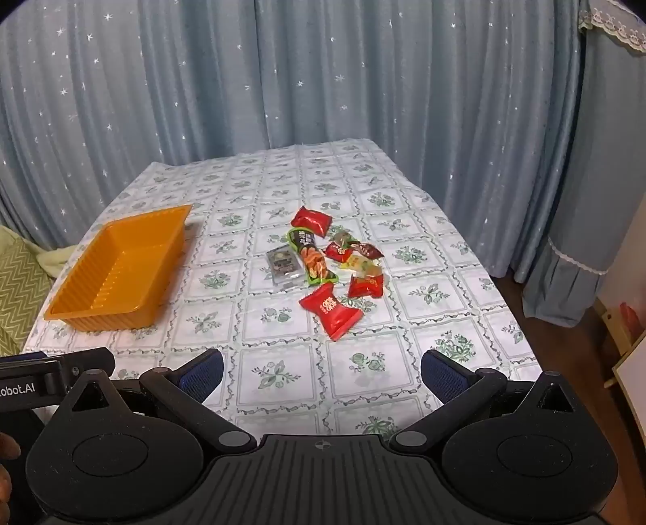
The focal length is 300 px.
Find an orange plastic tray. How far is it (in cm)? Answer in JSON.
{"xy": [115, 286], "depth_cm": 45.9}
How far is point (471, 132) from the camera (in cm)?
97.8
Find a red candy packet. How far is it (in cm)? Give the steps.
Pixel: (310, 219)
Opposite edges: (295, 215), (328, 227)
Apparent span = √((328 - 295)² + (227 - 215)²) = 35 px
Real span ≈ 6.2 cm
Distance from the camera = focal length · real span / apparent span = 300 · 6.2 / 35 = 53.1 cm
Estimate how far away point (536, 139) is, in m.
0.935
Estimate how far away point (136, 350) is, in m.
0.353
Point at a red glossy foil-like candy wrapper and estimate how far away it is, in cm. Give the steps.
Pixel: (337, 318)
Opposite edges: (315, 290), (349, 328)
Apparent span = √((349 - 315)² + (328 - 290)²) = 51 px
Real span ≈ 6.4 cm
Distance from the camera = focal length · real span / apparent span = 300 · 6.4 / 51 = 37.6 cm
